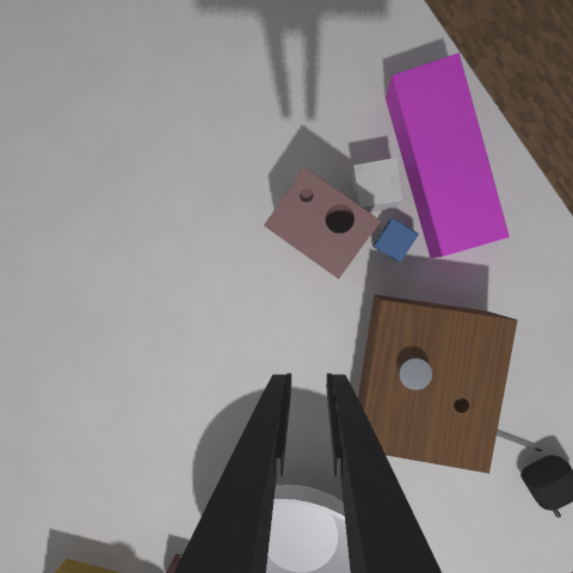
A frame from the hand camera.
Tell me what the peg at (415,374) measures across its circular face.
0.023 m
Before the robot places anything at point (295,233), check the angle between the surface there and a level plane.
0°
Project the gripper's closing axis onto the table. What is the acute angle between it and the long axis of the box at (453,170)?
73°
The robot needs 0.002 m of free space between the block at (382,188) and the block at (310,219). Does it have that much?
yes
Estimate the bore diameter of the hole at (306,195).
0.010 m
